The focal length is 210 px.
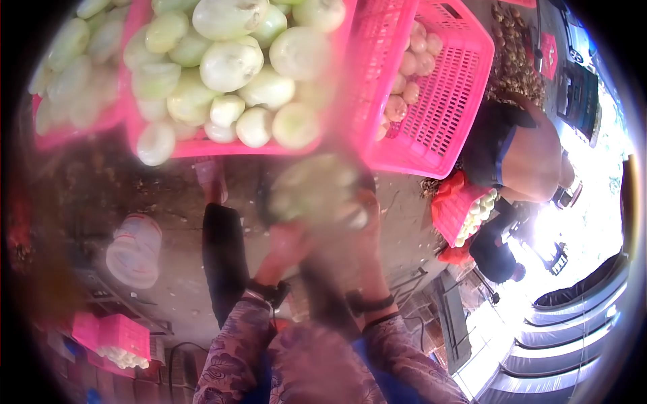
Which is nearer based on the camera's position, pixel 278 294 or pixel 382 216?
pixel 278 294

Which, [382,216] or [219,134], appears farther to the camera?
[382,216]

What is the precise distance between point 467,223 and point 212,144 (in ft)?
5.058

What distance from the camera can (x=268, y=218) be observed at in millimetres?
556

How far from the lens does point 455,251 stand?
1730 mm

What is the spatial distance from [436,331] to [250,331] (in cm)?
291.5

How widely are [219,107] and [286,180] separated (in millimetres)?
298

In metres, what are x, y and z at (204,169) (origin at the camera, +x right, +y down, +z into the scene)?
(-0.415, -0.133, 0.653)

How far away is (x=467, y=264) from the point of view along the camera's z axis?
2.258 meters

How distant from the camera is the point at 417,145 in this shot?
2.139 ft

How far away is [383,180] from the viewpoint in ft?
3.565

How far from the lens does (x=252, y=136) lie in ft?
0.991

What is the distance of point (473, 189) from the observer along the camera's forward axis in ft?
3.479

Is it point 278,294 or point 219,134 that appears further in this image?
point 278,294

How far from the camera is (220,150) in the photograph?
0.321 metres

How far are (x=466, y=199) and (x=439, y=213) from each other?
0.297 metres

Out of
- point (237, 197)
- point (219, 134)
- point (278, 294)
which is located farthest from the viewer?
point (237, 197)

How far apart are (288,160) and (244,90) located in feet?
0.850

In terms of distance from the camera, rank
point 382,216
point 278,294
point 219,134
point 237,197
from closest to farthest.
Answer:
point 219,134
point 278,294
point 237,197
point 382,216

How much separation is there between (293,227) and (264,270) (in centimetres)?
11.6

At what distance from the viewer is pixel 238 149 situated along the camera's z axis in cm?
33.3

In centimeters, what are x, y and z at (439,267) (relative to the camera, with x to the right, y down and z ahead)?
(155.3, 79.9, 230.1)

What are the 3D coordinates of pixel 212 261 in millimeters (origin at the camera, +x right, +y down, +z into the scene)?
(-295, 152, 500)
